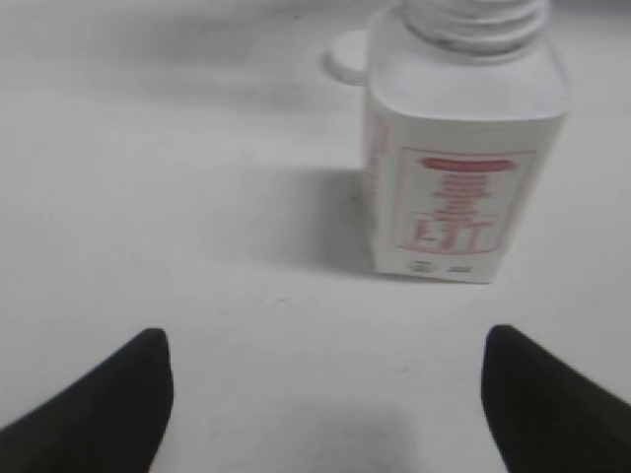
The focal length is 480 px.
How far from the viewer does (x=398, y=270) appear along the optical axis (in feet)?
0.687

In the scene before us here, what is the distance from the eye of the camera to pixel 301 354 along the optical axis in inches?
7.61

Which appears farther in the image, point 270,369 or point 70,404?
point 270,369

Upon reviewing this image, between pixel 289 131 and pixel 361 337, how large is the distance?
0.113m

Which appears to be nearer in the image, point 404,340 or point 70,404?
point 70,404

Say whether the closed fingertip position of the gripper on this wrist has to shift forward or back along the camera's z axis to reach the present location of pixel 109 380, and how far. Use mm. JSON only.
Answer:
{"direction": "back", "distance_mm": 29}

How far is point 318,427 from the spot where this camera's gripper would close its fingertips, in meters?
0.074

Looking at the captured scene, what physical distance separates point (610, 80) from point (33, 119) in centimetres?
31.6

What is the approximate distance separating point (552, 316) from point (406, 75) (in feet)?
0.414

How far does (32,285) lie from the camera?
202 mm

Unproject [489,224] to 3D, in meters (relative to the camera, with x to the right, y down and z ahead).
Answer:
(0.063, 0.000, 0.179)

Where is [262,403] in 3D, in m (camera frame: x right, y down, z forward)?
(-0.021, 0.068, 0.183)

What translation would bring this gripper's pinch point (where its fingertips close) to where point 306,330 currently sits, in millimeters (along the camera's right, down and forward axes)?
(-7, 12, 78)

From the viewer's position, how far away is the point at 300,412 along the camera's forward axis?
18.2 centimetres

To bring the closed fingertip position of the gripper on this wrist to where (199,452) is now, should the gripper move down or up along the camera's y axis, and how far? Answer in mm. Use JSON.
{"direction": "down", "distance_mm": 50}

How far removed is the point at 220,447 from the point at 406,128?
0.423 feet

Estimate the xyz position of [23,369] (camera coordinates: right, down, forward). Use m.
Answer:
(-0.113, 0.056, 0.186)

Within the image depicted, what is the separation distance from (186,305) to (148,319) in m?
0.016

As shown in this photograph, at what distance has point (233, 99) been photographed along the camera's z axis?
26.1 cm

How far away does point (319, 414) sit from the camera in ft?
0.599

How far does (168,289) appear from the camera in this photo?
0.204 meters

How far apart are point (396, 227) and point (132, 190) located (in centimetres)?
12.5

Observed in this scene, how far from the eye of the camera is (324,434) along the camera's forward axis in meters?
0.179

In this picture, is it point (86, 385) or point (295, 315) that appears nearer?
point (86, 385)

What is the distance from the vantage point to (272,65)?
0.276 meters
